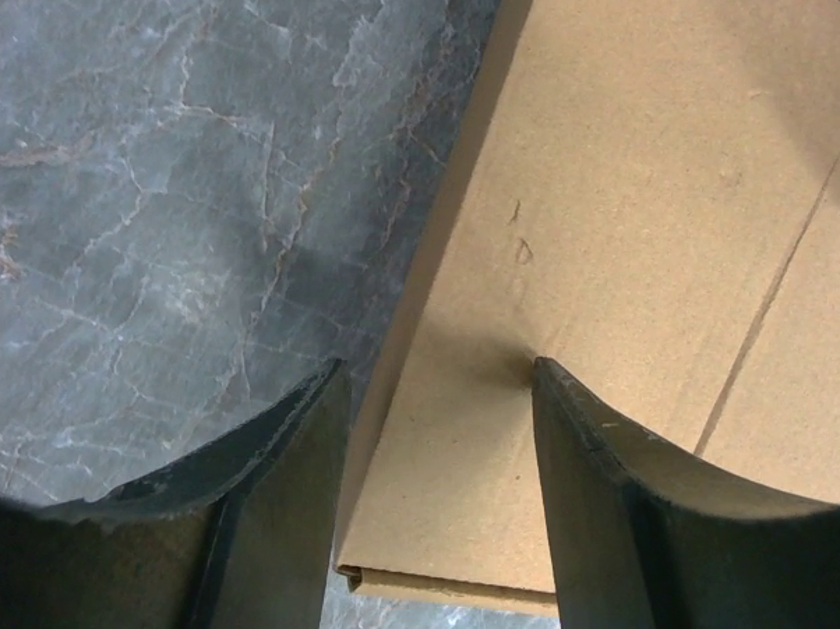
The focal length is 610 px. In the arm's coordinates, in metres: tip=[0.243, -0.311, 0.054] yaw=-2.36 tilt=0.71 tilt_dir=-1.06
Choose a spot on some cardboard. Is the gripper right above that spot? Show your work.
Cardboard: pixel (738, 130)
Spot straight below the gripper: (438, 371)
Error right in the image ≈ 0.073 m
Error up in the image ≈ 0.058 m
Image right, in the arm's axes = (cos(yaw), sin(yaw)) = (cos(-2.36), sin(-2.36)) = (-0.710, -0.704)
Image up, in the arm's axes = (-sin(yaw), cos(yaw)) = (0.704, -0.710)
Move = error right · image right + error up · image up = 0.073 · (-0.710, -0.704) + 0.058 · (0.704, -0.710) = (-0.011, -0.093) m
New position = tip + move = (0.243, -0.311) + (-0.011, -0.093) = (0.232, -0.404) m
Length of the move = √((-0.011)² + (-0.093)²) = 0.094 m
Lined up (within 0.02 m)? 0.094 ≥ 0.02, so no
